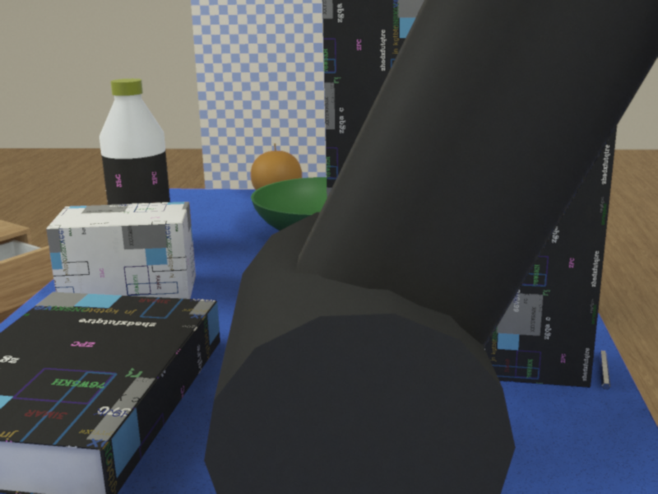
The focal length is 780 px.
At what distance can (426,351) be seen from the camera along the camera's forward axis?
8.95 inches

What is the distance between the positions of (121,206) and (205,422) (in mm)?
280

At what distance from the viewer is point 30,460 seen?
429mm

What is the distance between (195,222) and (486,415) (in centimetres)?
70.9

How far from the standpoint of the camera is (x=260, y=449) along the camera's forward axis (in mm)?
237

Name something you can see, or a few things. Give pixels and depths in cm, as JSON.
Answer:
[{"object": "bottle", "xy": [133, 149], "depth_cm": 75.8}, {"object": "box", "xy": [123, 249], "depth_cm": 66.6}]

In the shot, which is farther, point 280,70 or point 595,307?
point 280,70

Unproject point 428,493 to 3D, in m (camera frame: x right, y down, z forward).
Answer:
(0.031, 0.077, 0.244)

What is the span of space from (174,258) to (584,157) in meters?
0.49

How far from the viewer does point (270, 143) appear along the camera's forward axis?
1.29 metres

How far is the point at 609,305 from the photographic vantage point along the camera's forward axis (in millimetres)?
2791

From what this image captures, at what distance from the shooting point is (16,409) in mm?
455

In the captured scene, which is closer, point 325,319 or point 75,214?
point 325,319

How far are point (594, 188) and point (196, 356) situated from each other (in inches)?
11.59

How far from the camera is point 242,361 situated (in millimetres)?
229

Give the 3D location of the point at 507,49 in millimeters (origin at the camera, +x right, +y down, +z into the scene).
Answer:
(50, -55, 217)

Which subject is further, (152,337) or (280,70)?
(280,70)

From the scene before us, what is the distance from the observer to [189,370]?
545 millimetres
